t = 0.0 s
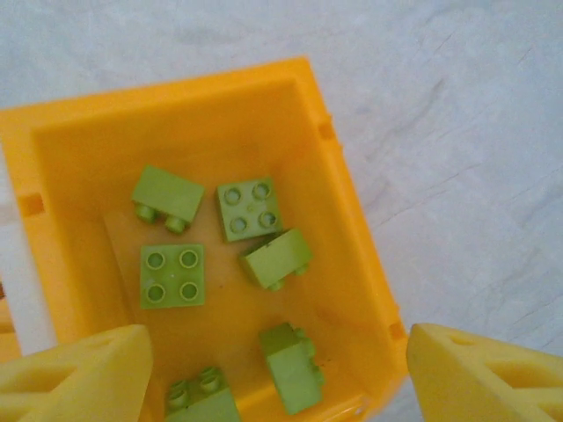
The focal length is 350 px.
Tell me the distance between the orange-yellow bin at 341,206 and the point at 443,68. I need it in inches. The orange-yellow bin at 341,206 and the point at 443,68 sit about 7.5 in from each other.
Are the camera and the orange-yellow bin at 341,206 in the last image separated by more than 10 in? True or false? False.
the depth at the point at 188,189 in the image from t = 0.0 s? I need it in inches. The camera is separated from the point at 188,189 in the image from t = 0.0 s by 6.8 in.
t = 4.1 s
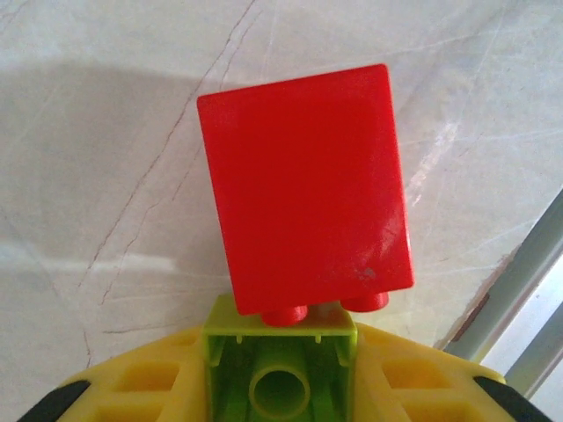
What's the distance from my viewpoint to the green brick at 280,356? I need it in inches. The depth of the green brick at 280,356 is 2.9 in.
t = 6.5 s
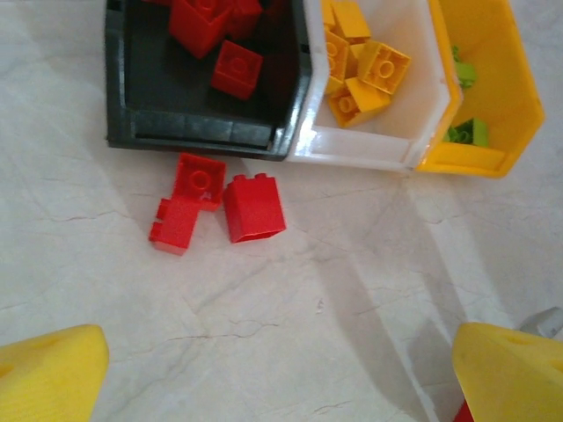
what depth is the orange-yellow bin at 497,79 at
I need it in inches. Seen from the camera, the orange-yellow bin at 497,79 lies at a depth of 13.6 in.
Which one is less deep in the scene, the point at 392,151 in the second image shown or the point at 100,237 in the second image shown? Between the point at 100,237 in the second image shown and the point at 392,151 in the second image shown, the nearer to the camera turns out to be the point at 392,151 in the second image shown.
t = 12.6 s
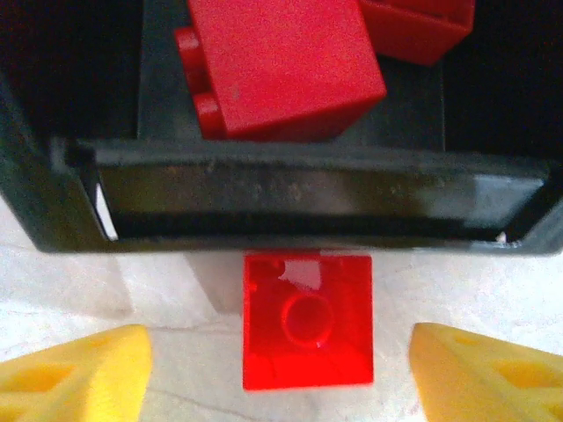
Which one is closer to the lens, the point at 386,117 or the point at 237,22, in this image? In the comparison between the point at 386,117 and the point at 237,22, the closer to the camera is the point at 237,22.
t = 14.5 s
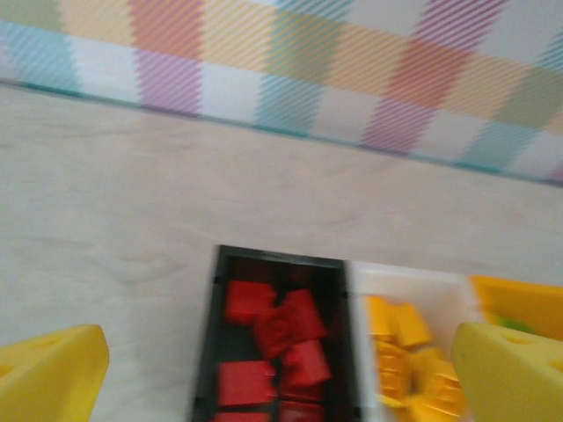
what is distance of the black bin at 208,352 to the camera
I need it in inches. Seen from the camera, the black bin at 208,352 lies at a depth of 9.6 in.
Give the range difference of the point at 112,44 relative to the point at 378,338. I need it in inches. The depth gap between the point at 378,338 and the farther point at 112,44 is 4.9 in.
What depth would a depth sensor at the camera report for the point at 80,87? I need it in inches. The point at 80,87 appears at a camera distance of 19.9 in.
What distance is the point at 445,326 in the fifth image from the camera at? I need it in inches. The camera sees the point at 445,326 in the fifth image at a depth of 13.2 in.
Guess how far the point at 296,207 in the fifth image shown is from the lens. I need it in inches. From where the picture was taken, the point at 296,207 in the fifth image shown is about 17.6 in away.
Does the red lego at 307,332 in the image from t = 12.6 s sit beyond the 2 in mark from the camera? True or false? True.
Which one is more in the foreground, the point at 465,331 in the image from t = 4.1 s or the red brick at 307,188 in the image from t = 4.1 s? Checking the point at 465,331 in the image from t = 4.1 s against the red brick at 307,188 in the image from t = 4.1 s, the one with less depth is the red brick at 307,188 in the image from t = 4.1 s.
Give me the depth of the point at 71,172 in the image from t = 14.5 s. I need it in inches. Measured from the camera, the point at 71,172 in the image from t = 14.5 s is 16.2 in away.
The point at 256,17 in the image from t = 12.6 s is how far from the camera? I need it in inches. The range from the camera to the point at 256,17 in the image from t = 12.6 s is 3.0 in.
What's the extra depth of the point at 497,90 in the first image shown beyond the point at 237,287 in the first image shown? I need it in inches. The extra depth of the point at 497,90 in the first image shown over the point at 237,287 in the first image shown is 2.9 in.
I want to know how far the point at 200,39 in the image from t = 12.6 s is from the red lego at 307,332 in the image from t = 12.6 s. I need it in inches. The direct distance between the point at 200,39 in the image from t = 12.6 s and the red lego at 307,332 in the image from t = 12.6 s works out to 2.8 in.
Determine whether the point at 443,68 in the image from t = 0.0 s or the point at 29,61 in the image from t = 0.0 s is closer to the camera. Out of the point at 443,68 in the image from t = 0.0 s and the point at 29,61 in the image from t = 0.0 s, closest to the camera is the point at 29,61 in the image from t = 0.0 s.
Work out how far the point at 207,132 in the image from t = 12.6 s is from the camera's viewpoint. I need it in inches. Looking through the camera, the point at 207,132 in the image from t = 12.6 s is about 3.1 in away.
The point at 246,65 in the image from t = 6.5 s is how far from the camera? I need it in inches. The camera sees the point at 246,65 in the image from t = 6.5 s at a depth of 10.6 in.
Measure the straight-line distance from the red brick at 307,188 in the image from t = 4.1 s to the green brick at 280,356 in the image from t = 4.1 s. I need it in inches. From the red brick at 307,188 in the image from t = 4.1 s to the green brick at 280,356 in the image from t = 4.1 s it is 1.5 in.
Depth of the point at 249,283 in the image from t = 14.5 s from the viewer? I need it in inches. The camera is separated from the point at 249,283 in the image from t = 14.5 s by 13.0 in.
